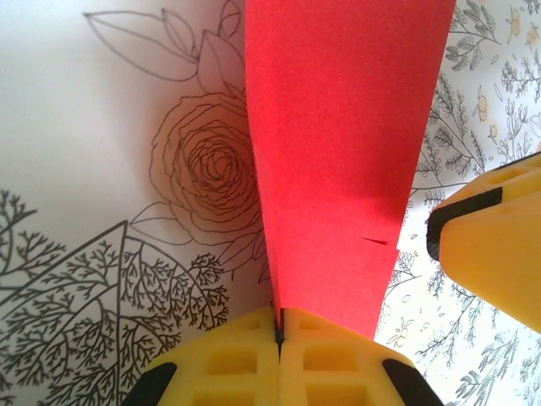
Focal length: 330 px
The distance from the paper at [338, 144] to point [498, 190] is 4.9 cm.
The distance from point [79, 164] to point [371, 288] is 10.7 cm.
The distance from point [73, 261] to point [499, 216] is 9.7 cm.
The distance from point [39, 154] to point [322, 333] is 7.1 cm.
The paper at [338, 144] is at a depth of 11.1 cm.
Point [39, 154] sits 6.7 cm from the camera.
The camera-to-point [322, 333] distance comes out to 7.4 cm.
